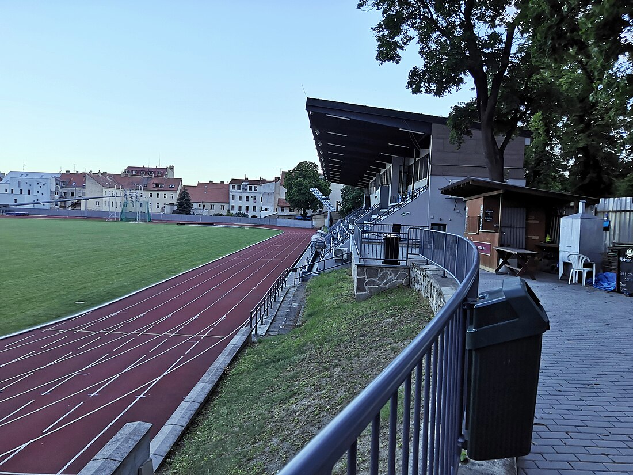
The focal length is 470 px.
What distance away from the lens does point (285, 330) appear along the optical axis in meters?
15.8

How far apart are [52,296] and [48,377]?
11.5 metres

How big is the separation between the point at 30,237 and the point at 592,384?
55.5m

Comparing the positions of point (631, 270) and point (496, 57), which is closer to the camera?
point (631, 270)

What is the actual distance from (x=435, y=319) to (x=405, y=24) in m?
21.0

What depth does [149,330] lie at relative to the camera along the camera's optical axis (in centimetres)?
1653

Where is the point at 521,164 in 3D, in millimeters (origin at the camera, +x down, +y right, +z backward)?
(-4616, 12956, -29422)

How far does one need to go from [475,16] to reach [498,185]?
9602 millimetres

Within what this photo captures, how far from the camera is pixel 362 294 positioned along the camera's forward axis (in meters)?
14.5

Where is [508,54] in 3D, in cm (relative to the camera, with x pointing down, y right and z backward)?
(-735, 771, -1872)

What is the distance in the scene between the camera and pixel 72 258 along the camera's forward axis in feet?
114

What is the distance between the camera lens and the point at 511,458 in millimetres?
3223

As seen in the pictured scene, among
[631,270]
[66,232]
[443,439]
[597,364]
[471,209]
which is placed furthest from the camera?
[66,232]

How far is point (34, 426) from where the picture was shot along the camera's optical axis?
9.41 meters

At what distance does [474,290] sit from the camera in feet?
11.4

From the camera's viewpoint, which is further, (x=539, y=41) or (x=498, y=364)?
(x=539, y=41)

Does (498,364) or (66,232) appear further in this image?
(66,232)

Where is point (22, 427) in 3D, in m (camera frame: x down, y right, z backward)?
(3.82, -5.92, -9.38)

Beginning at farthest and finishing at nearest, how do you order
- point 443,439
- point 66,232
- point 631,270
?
point 66,232, point 631,270, point 443,439

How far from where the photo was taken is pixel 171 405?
34.1ft

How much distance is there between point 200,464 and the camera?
24.4 ft

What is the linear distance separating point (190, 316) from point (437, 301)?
12.1m

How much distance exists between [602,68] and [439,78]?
878 cm
